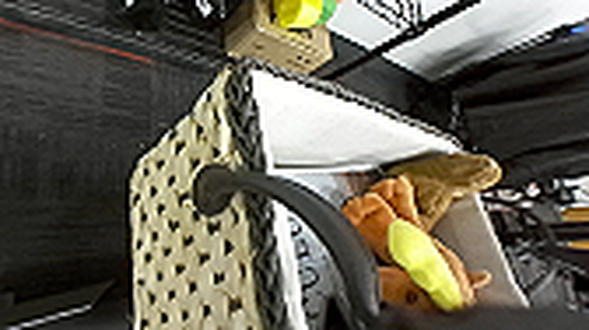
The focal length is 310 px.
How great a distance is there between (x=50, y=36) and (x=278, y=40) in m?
0.625

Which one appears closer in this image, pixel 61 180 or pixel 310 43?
pixel 61 180

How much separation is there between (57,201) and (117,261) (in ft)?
0.626

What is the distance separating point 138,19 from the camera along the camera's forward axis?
911mm

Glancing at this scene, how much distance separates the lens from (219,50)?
108.0cm

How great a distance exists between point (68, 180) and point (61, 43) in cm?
34.3

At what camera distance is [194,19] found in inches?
40.61

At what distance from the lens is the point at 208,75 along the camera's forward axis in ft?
3.428

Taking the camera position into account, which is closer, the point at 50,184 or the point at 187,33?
the point at 50,184

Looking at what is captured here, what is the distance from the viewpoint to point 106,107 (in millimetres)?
812

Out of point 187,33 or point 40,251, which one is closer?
point 40,251

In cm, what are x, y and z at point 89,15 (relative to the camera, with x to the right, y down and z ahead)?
(-53.2, -41.8, 82.6)

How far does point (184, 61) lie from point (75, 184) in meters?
0.490

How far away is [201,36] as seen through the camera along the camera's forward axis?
41.32 inches

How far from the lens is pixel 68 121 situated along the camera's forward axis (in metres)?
0.747

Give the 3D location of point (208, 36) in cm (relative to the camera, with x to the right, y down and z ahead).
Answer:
(-27.7, -46.4, 106.3)

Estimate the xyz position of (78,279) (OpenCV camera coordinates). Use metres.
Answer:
(-0.475, 0.237, 0.701)

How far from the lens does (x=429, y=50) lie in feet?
5.740

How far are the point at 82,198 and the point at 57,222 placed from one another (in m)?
0.072

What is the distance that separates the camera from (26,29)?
72.5cm

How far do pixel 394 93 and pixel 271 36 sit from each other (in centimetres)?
108.4
